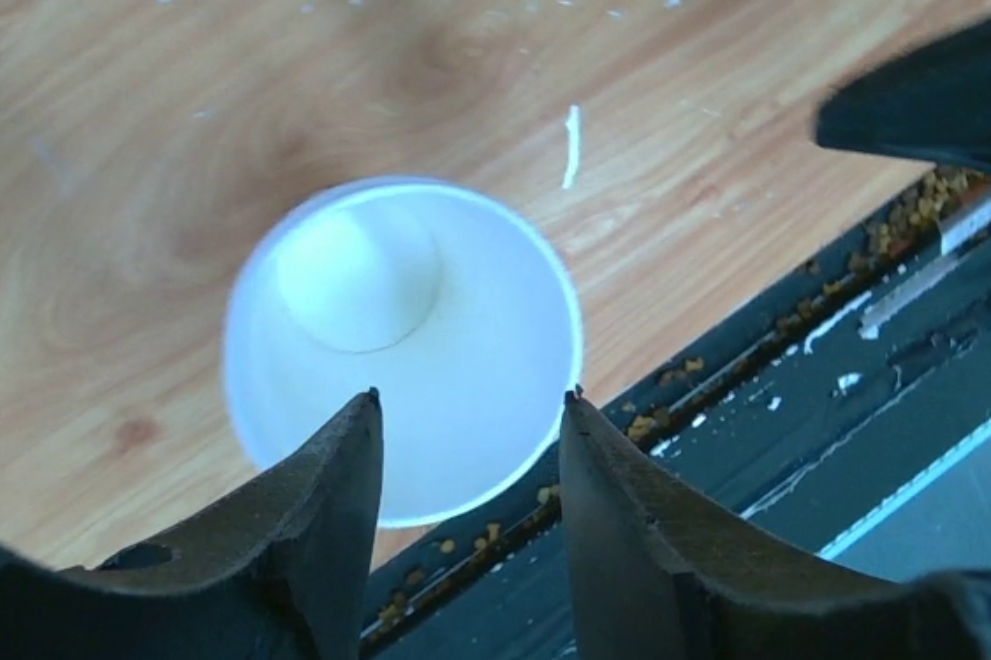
**Question:** How far must the arm move sideways so the gripper is aligned with the white cup?
**Answer:** 2.7 centimeters left.

